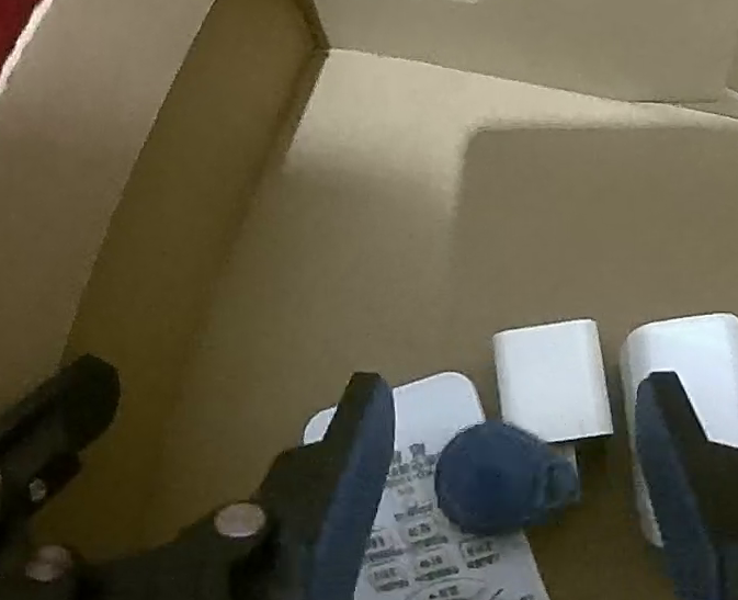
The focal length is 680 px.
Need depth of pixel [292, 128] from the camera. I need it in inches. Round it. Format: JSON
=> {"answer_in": 9}
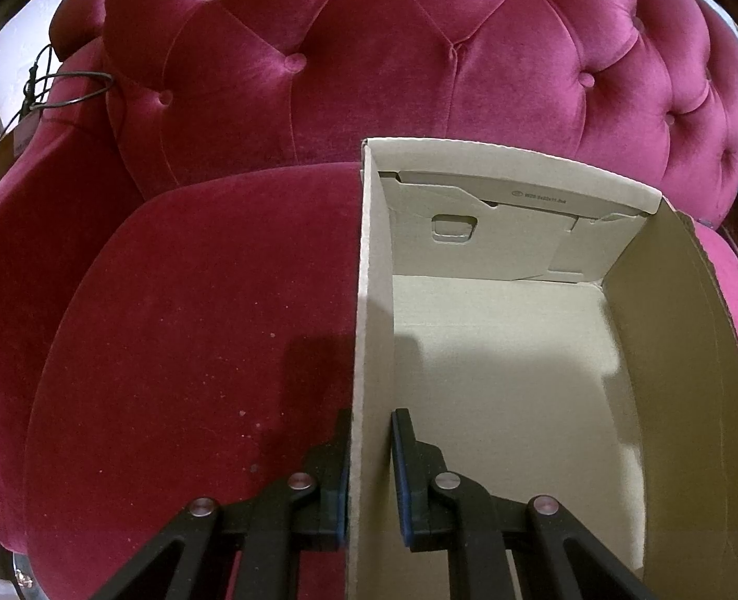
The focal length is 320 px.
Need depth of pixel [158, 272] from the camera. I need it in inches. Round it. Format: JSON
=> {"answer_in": 11}
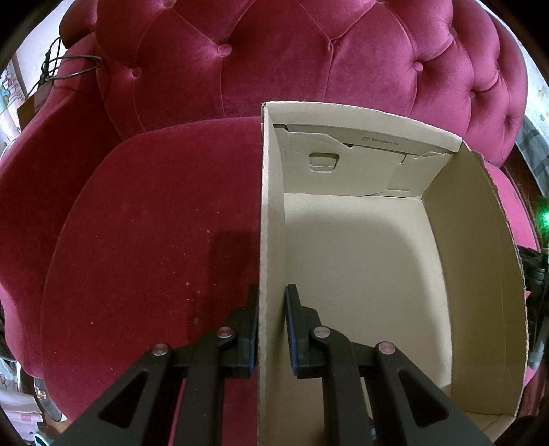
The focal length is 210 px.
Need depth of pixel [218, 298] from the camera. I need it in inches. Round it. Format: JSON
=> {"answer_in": 7}
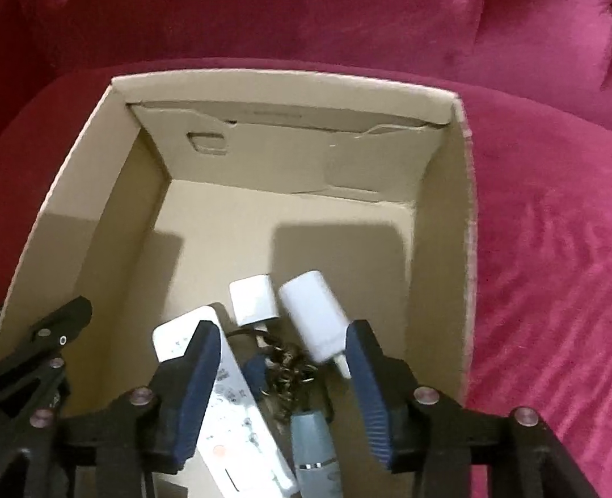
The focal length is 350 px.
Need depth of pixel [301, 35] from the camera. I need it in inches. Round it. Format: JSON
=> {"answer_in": 13}
